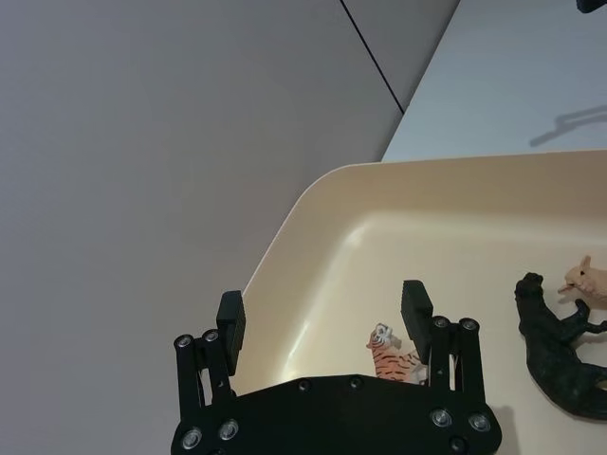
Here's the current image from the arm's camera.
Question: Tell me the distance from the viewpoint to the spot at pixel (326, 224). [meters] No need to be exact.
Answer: I'd say 0.39 m.

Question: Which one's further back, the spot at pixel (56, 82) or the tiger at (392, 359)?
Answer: The tiger at (392, 359), by depth.

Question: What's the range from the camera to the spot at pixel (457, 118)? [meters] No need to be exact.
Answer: 0.45 m, roughly.

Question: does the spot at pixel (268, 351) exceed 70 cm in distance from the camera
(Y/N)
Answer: N

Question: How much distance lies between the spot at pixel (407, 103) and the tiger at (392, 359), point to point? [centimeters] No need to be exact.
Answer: They're about 37 cm apart.

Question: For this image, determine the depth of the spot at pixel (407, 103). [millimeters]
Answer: The camera is 517 mm from the spot at pixel (407, 103).

